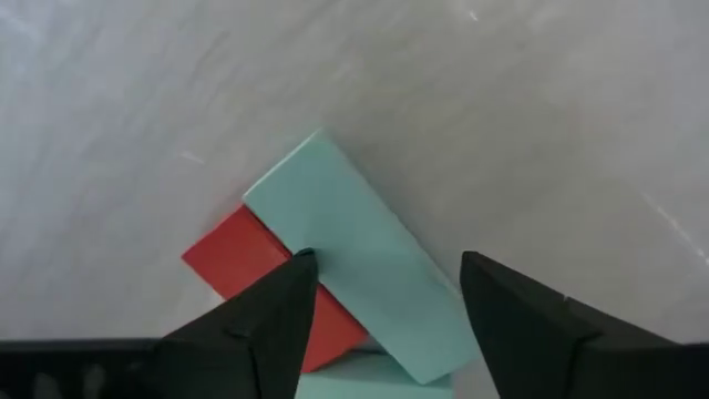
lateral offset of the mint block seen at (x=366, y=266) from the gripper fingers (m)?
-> Left by 0.008 meters
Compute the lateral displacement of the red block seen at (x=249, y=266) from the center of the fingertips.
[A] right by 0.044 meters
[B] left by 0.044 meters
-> [B] left by 0.044 meters
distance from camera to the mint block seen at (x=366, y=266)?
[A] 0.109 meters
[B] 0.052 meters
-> [A] 0.109 meters
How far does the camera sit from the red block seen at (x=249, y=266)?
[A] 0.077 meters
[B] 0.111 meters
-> [B] 0.111 meters
